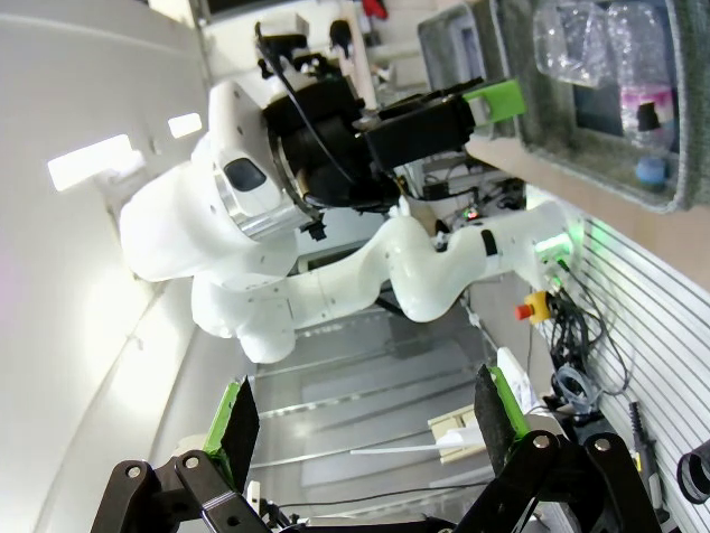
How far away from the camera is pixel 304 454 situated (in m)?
3.389

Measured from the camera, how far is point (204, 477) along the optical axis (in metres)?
0.093

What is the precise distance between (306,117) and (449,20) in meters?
0.614

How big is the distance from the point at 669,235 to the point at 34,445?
206.3 cm

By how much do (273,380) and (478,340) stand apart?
2.217 m

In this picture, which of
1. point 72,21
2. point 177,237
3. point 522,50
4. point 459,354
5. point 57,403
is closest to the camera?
point 177,237

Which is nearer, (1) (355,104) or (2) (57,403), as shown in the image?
(1) (355,104)

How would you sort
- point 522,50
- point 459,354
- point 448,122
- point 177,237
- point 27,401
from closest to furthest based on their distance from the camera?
point 448,122
point 177,237
point 522,50
point 27,401
point 459,354

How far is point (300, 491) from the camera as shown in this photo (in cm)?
307.1

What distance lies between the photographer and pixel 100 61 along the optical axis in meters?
2.363

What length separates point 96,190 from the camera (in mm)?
2157

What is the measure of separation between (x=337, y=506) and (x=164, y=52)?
465.3cm

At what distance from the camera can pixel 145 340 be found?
2.289 meters

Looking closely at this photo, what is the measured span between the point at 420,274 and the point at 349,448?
10.046ft

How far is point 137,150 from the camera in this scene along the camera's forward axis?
9.048ft

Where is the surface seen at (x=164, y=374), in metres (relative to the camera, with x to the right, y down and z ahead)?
(-1.237, 0.694, 2.390)

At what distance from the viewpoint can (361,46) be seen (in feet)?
6.329

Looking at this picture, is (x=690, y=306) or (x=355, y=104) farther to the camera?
(x=690, y=306)

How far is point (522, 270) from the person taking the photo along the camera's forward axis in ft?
2.742

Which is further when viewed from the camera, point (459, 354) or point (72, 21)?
point (459, 354)

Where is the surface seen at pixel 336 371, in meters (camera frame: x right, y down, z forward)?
(-0.192, 1.089, 4.163)

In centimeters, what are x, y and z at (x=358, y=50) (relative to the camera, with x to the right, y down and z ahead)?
(2.2, -114.0, 195.9)

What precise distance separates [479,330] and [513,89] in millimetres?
4249
